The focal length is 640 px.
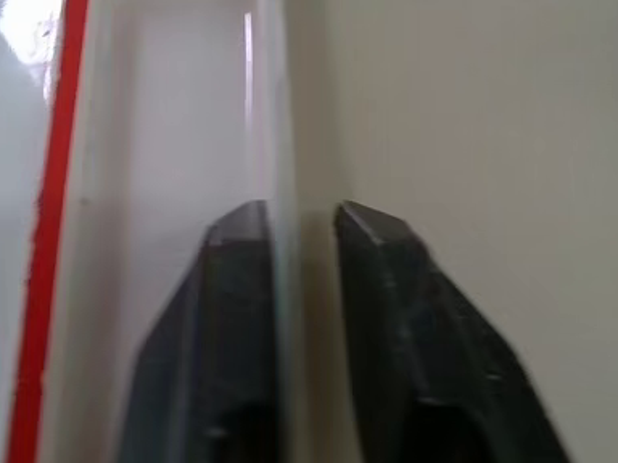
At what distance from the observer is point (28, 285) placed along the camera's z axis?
0.307ft

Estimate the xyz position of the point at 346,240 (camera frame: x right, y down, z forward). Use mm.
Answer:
(5, 1, 89)

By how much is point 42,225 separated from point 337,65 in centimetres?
6.0

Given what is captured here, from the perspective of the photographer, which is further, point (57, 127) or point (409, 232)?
point (57, 127)

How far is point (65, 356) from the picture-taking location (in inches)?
3.76

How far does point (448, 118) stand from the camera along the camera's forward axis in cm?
11.5

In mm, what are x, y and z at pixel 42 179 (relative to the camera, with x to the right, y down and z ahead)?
(-44, -9, 102)

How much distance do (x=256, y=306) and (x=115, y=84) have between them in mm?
63

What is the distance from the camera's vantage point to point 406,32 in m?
0.12

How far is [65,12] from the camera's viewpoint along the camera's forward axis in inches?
4.33

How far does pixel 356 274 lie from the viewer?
0.278 feet

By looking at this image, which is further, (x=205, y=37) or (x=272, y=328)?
(x=205, y=37)

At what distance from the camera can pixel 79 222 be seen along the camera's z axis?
10.6 centimetres

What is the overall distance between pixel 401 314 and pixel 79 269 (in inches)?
2.22

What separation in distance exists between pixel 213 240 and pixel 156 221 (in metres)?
0.03

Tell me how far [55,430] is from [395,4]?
96 mm

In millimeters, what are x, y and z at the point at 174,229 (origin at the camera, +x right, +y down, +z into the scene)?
(-23, 0, 105)

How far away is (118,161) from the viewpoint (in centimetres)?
11.0

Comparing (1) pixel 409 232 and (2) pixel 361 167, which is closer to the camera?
(1) pixel 409 232

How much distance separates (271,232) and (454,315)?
2.6 centimetres

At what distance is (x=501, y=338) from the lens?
74 millimetres
